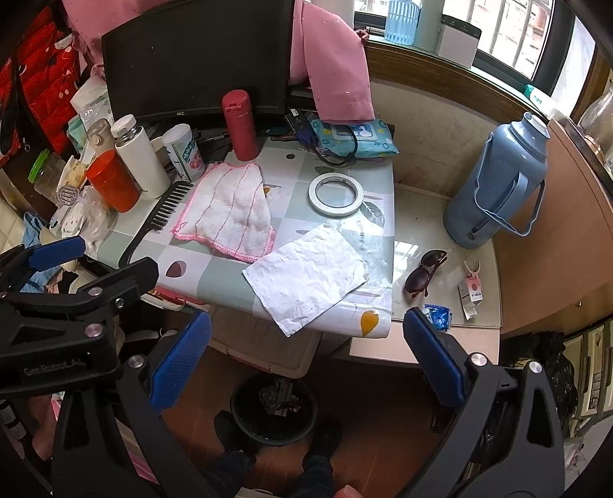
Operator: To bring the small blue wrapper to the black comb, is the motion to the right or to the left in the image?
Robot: left
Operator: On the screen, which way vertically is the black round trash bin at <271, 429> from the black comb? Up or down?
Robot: down
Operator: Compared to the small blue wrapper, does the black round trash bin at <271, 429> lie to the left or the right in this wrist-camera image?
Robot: left
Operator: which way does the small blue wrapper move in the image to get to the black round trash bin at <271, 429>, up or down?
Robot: down
